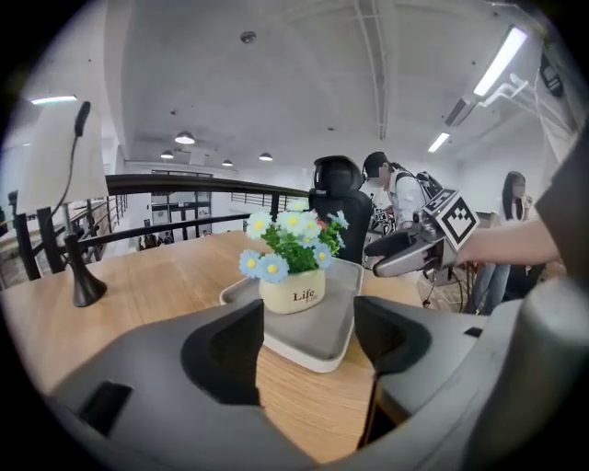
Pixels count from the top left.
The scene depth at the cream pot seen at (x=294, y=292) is 22 cm.
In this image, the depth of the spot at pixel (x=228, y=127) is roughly 386 cm.
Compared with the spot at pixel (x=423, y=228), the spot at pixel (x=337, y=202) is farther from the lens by 52 cm.
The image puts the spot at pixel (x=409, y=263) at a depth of 18 cm.
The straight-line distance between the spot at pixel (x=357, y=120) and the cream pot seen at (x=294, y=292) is 477 cm.
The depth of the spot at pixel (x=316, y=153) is 457 cm.
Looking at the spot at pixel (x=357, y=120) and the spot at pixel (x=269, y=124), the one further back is the spot at pixel (x=269, y=124).
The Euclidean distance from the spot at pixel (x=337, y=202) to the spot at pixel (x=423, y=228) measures 54 cm.
